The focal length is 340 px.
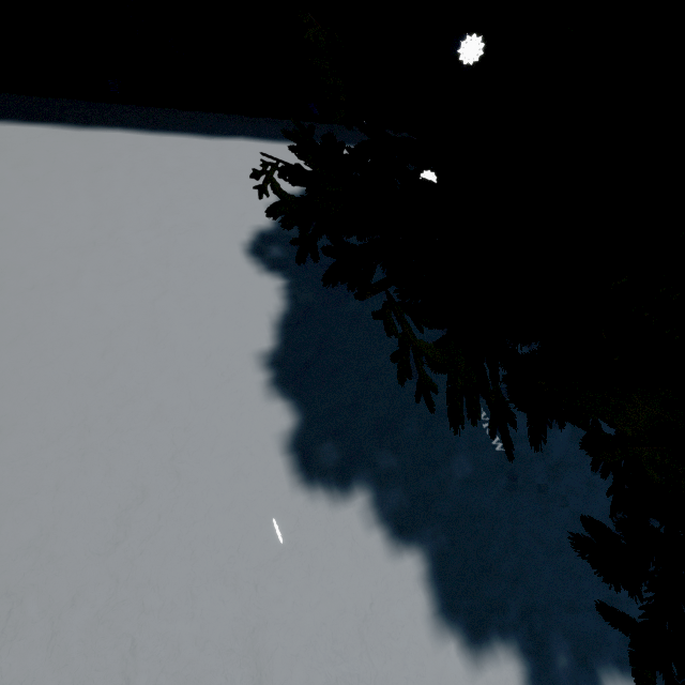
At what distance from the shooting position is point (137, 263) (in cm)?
293

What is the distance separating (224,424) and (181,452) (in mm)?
317

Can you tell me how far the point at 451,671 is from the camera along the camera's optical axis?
208 cm

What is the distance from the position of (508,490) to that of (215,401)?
7.96ft

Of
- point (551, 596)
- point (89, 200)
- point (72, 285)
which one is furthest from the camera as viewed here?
point (89, 200)

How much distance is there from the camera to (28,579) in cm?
178

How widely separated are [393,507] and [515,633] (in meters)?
1.09

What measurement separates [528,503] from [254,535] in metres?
2.15

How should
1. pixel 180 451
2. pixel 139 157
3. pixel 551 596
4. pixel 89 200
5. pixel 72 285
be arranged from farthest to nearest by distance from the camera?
pixel 139 157 → pixel 89 200 → pixel 72 285 → pixel 551 596 → pixel 180 451

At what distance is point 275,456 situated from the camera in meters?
2.43

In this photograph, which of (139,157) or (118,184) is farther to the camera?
(139,157)

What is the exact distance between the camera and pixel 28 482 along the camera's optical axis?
1990 millimetres

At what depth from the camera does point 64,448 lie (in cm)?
212

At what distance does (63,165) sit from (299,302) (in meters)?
2.62

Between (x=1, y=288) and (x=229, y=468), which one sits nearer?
(x=229, y=468)

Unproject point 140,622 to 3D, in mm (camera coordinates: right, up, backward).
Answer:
(-1072, -1487, -1819)

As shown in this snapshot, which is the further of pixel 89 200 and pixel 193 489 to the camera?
pixel 89 200

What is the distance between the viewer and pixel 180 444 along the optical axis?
230 centimetres

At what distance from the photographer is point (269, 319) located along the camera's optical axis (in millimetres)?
3027

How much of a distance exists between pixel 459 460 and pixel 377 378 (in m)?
0.95

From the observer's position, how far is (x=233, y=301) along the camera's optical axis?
3.01 m

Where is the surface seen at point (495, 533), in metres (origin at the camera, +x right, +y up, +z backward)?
(1.15, -1.44, -2.57)

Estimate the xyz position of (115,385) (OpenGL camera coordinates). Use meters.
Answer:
(-1.58, -0.30, -2.39)
